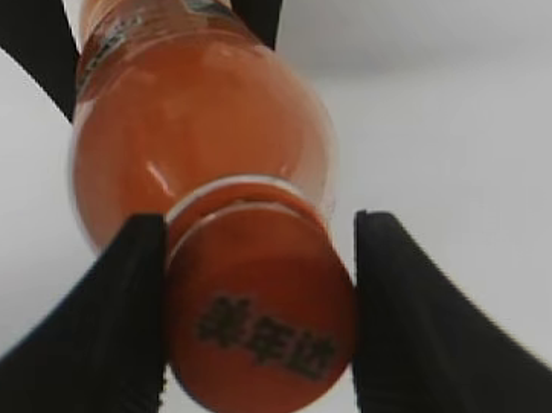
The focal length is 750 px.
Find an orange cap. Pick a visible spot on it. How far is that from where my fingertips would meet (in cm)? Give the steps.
Where the fingertips would meet: at (263, 275), depth ≈ 12.1 cm
Orange cap: at (261, 320), depth ≈ 10.1 cm
Ahead = object depth - fingertip depth = 10.1 - 12.1 = -2.0 cm
Right of the fingertips ≈ 0.0 cm
Down from the fingertips ≈ 0.2 cm
Distance = sqrt(ahead^2 + right^2 + down^2) = sqrt((-2.0)^2 + 0.0^2 + 0.2^2) = 2.0 cm
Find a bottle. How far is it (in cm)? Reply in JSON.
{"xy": [200, 131], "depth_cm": 13.2}
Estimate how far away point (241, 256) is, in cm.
9.9
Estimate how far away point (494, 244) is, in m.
0.406
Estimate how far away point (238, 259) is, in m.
0.099
